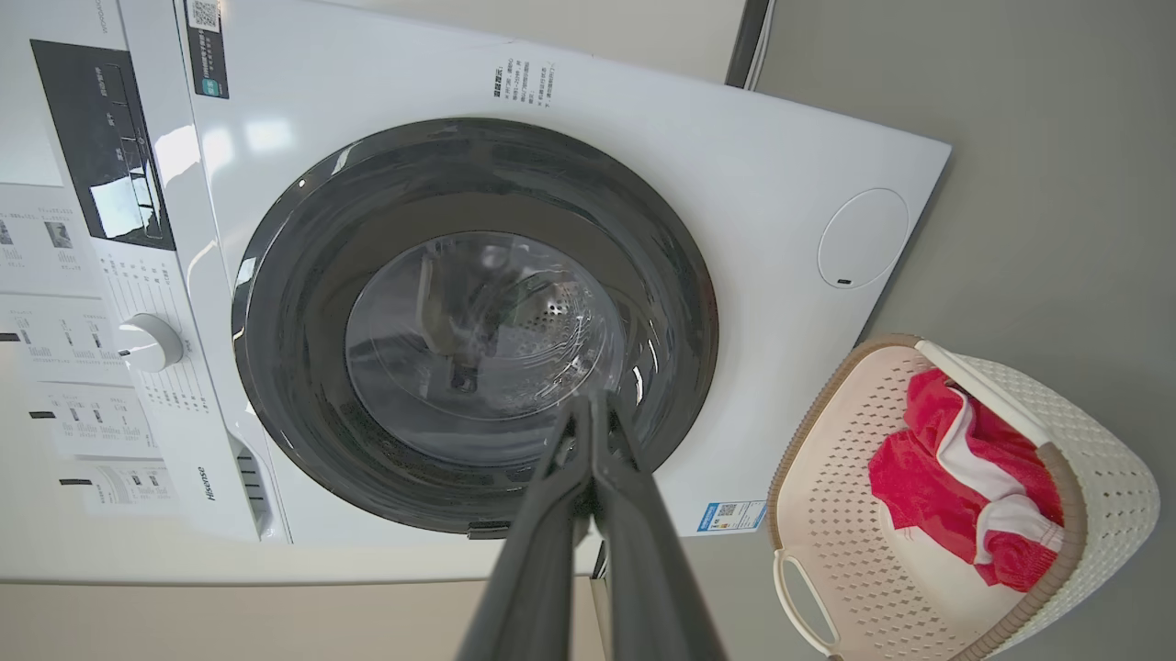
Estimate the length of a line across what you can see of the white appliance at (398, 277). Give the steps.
Real size ≈ 85.6 cm
Edge pixels: (100, 261), (873, 305)
Apparent size = √((873 − 100)² + (305 − 261)²) = 774 px
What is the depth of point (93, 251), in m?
0.417
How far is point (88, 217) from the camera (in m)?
0.404
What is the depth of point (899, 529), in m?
0.500
